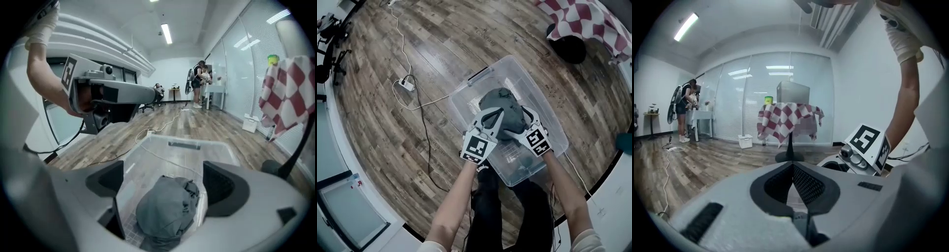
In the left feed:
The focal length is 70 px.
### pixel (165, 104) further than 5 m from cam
no

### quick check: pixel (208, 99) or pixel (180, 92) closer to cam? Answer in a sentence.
Comparing pixel (208, 99) with pixel (180, 92), the nearer to the camera is pixel (208, 99).

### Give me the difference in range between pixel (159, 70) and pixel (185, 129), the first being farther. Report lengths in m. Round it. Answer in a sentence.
How much farther pixel (159, 70) is than pixel (185, 129) from the camera: 2.6 m.

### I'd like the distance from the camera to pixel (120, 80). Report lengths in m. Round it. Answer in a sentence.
In camera coordinates, pixel (120, 80) has a depth of 2.4 m.

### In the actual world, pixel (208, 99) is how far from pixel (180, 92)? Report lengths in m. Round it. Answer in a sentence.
From pixel (208, 99) to pixel (180, 92) it is 2.2 m.

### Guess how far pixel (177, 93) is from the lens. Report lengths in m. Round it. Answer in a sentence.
Relative to the camera, pixel (177, 93) sits at a depth of 4.0 m.

